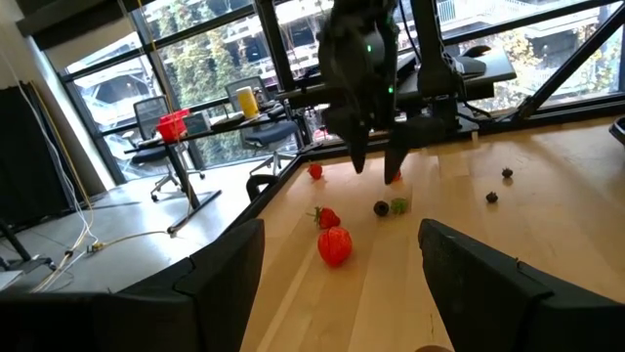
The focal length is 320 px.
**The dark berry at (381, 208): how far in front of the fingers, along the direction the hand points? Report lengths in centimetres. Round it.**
It's 36 cm.

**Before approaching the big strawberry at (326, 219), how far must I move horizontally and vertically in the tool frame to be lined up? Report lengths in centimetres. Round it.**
The gripper should go 1 cm right and 17 cm down.

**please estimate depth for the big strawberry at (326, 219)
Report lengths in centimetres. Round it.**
Depth: 50 cm.

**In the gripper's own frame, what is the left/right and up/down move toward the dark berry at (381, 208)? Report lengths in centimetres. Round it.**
The sideways and vertical offset from the gripper's axis to the dark berry at (381, 208) is 9 cm right and 16 cm down.

